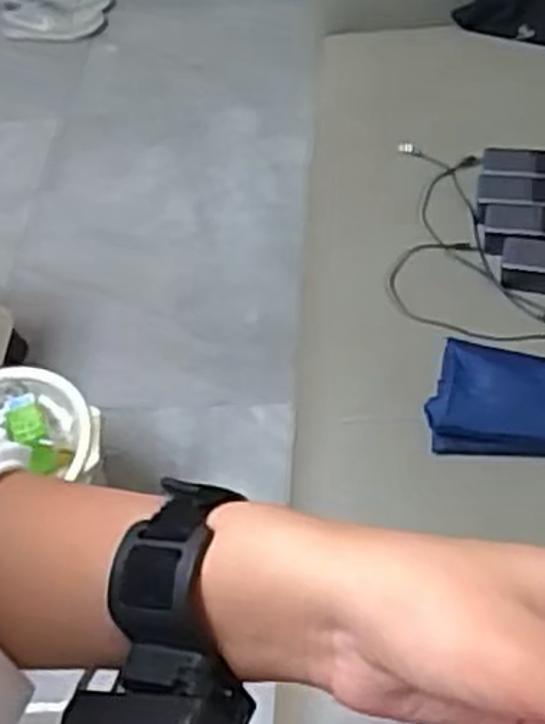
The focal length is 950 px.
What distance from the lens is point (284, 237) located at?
196.2cm

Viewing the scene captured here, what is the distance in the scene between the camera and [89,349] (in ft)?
6.105

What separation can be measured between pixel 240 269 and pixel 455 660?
1692mm

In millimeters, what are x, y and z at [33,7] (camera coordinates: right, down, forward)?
(-647, -959, 2545)

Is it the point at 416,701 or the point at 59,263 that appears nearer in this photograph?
the point at 416,701

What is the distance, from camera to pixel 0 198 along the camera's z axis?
7.561 feet

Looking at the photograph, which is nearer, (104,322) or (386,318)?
(386,318)

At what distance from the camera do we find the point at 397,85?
1572 millimetres

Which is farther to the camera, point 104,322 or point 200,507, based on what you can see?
point 104,322

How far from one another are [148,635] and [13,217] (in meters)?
2.050

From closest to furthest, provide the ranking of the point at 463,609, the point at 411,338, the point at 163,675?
the point at 463,609
the point at 163,675
the point at 411,338

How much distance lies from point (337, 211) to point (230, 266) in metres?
0.596

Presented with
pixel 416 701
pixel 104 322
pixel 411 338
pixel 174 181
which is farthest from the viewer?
pixel 174 181

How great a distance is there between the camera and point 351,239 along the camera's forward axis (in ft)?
4.368

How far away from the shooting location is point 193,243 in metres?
2.014

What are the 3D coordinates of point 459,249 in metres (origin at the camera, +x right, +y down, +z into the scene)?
(0.253, -0.153, 1.265)

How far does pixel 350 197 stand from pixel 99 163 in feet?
3.565

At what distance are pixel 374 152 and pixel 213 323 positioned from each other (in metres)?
0.576

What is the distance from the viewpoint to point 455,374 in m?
1.089

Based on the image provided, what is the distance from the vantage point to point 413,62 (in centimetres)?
155.4

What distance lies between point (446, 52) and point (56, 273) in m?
0.951

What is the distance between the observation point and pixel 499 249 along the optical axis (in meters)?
1.251

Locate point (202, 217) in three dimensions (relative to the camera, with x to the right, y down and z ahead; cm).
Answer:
(-15.7, -32.3, 211.3)
